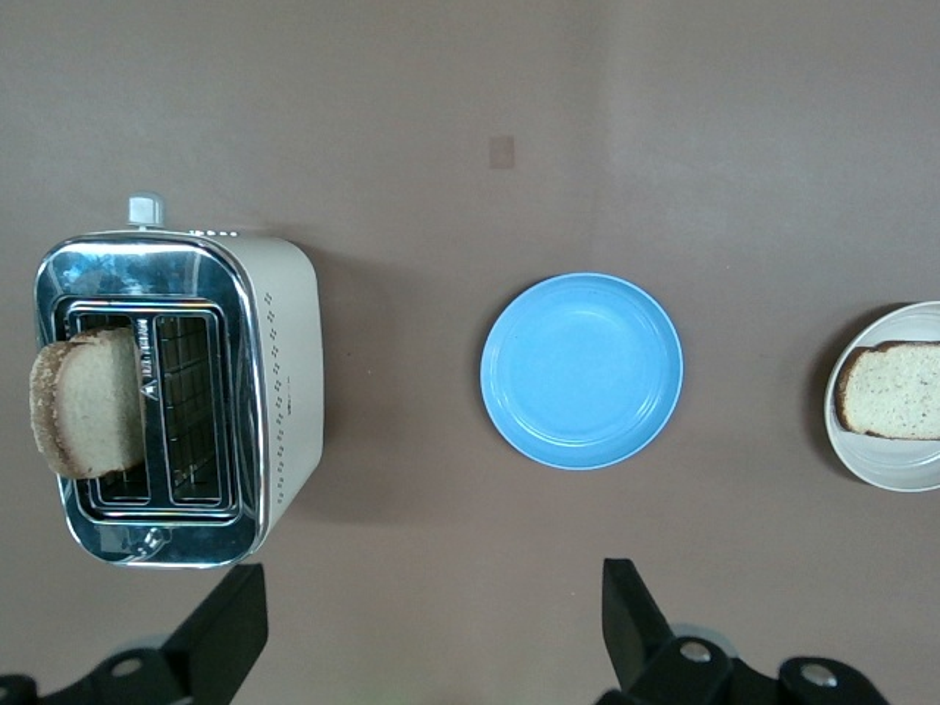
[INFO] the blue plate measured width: 199 mm
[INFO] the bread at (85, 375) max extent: 97 mm
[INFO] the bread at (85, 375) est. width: 69 mm
